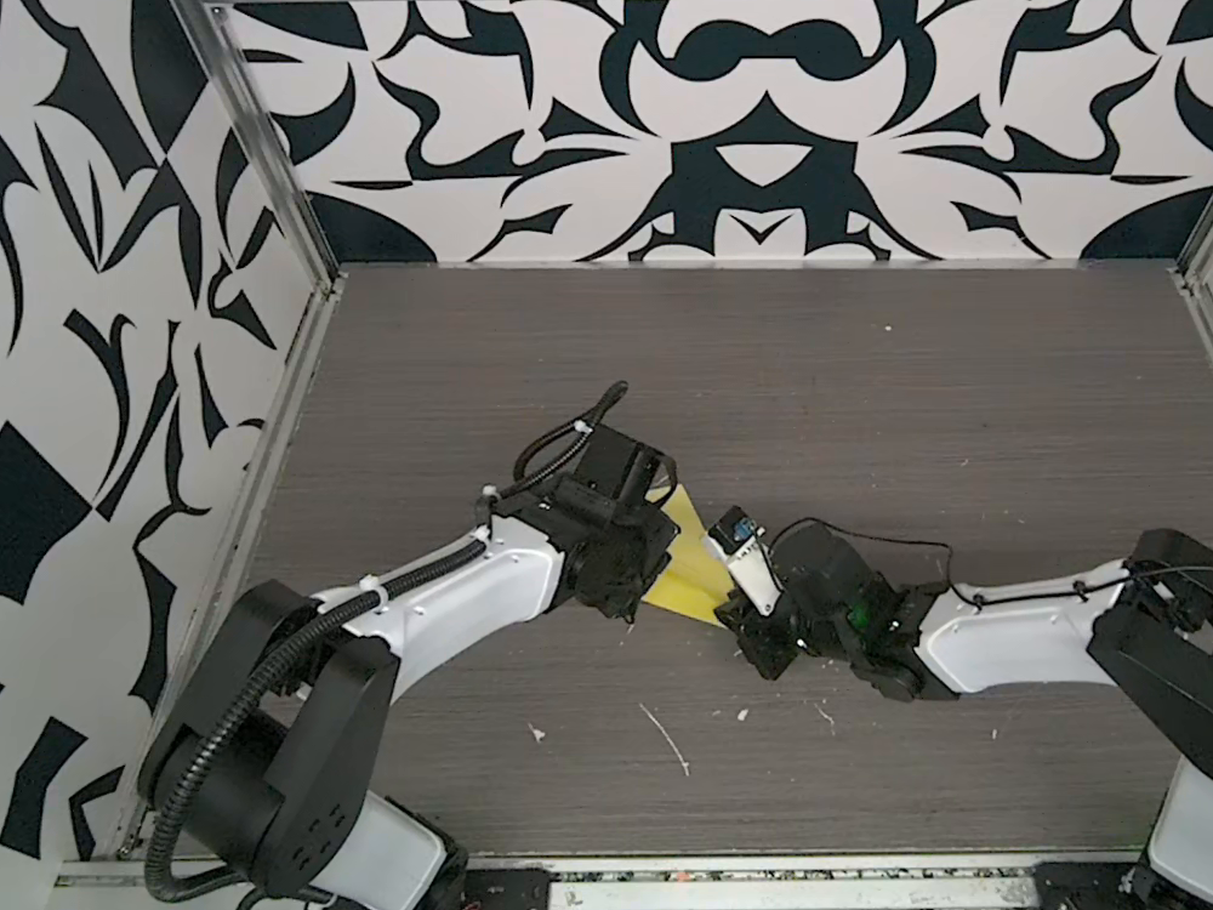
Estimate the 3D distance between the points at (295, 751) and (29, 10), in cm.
67.9
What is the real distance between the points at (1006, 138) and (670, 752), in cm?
81.1
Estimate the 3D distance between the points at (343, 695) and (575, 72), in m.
0.793
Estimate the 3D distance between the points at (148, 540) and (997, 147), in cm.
105.0
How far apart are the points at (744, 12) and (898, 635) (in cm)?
68.2
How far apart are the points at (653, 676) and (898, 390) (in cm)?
45.4
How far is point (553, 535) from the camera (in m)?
0.639
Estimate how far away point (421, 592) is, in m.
0.527
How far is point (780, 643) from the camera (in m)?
0.813
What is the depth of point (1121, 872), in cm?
77.1
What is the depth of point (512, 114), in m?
1.103
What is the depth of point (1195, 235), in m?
1.255
